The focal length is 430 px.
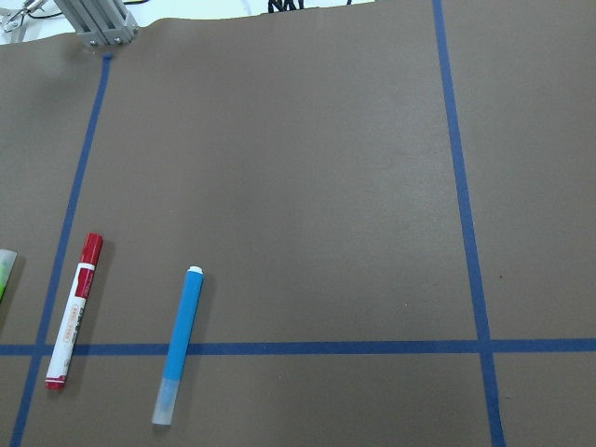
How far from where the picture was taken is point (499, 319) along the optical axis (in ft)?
1.159

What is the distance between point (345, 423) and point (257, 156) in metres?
0.266

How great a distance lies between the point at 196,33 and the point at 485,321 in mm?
463

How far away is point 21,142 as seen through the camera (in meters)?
0.506

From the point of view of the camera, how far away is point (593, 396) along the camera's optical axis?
322 millimetres

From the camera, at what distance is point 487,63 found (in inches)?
17.94

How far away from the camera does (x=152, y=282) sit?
1.349 feet

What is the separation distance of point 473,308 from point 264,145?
25.6 centimetres

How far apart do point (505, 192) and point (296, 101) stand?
232 millimetres

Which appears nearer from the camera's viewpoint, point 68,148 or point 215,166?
point 215,166

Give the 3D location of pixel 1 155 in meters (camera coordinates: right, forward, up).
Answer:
(-0.349, 0.503, 0.079)

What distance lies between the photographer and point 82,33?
1.737 ft

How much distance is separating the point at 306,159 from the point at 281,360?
0.650ft

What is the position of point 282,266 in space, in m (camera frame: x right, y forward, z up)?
(-0.015, 0.398, -0.042)

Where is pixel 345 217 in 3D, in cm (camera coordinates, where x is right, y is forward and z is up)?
(4.5, 40.9, 0.4)

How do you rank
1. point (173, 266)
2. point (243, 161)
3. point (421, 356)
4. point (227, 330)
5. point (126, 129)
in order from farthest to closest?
point (126, 129), point (243, 161), point (173, 266), point (227, 330), point (421, 356)

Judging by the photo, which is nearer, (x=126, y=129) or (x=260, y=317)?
(x=260, y=317)

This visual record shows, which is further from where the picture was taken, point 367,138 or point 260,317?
point 367,138

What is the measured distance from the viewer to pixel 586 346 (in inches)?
13.24

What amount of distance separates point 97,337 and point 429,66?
0.434m

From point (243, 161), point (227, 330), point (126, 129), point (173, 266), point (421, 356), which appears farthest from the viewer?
point (126, 129)

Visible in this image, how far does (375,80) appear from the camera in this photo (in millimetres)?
468

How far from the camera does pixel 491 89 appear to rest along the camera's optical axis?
1.451ft
